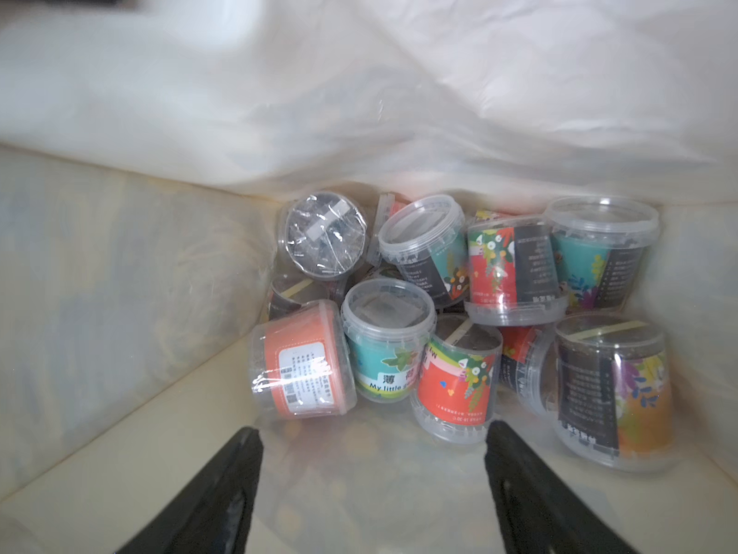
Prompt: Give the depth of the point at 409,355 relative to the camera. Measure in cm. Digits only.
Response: 23.4

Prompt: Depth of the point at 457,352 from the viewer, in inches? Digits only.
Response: 8.9

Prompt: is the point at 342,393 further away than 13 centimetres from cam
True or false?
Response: true

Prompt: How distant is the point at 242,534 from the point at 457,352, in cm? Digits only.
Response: 17.1

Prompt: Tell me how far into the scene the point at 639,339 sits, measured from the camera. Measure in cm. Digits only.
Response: 19.1

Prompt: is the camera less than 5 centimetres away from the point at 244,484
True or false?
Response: false

